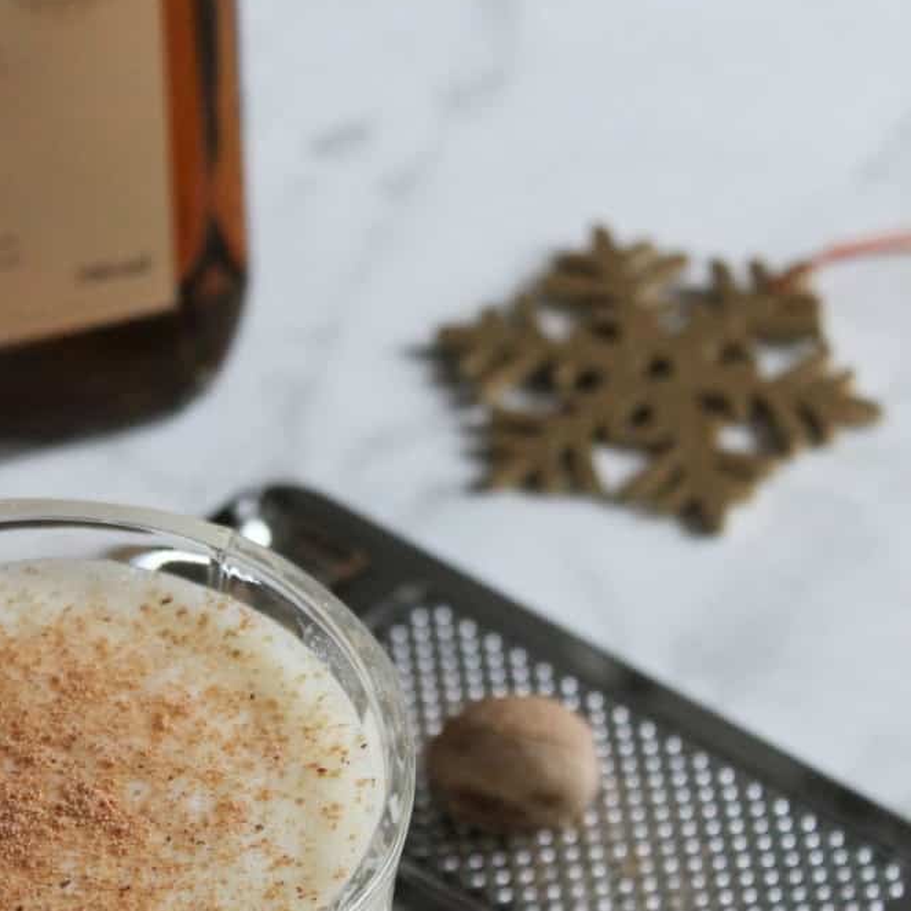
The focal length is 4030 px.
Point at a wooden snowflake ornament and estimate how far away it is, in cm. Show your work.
Position in the image: (651, 379)
Endpoints: (445, 362), (878, 412)
Apparent size = sqrt((878 - 445)^2 + (412 - 362)^2) = 436 px
Real size: about 6.7 cm
Depth = focal length * real size / apparent size = 4030 * 6.7 / 436 = 61.9 cm
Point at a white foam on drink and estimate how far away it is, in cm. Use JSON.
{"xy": [33, 802], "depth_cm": 43.8}
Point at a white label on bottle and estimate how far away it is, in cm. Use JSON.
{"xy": [18, 35], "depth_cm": 56.7}
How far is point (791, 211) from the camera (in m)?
0.66
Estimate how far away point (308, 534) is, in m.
0.57
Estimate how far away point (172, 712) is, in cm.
45.0
